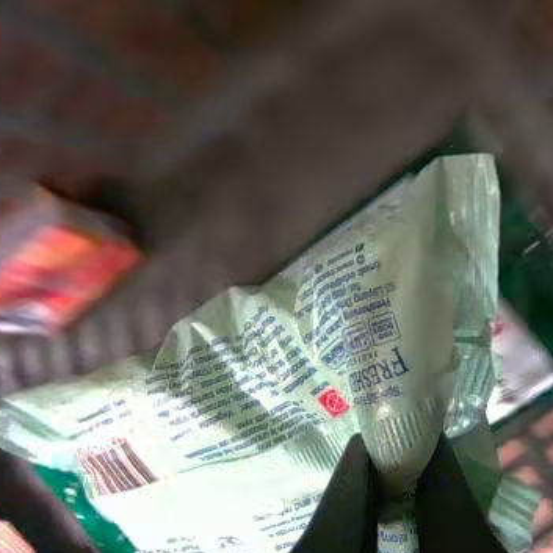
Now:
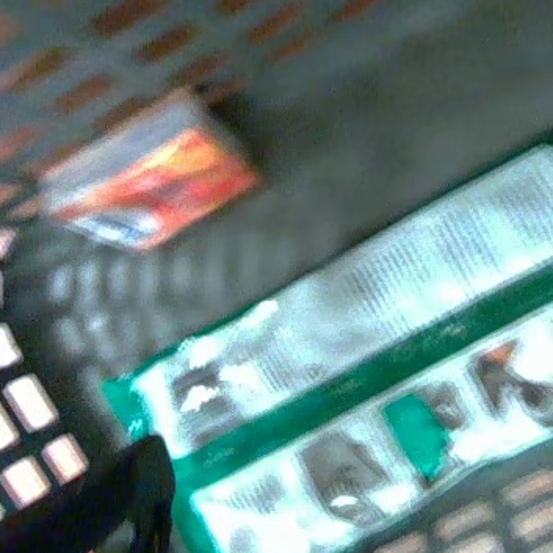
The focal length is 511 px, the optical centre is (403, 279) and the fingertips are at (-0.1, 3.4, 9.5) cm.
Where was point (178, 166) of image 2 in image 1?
[50, 259]
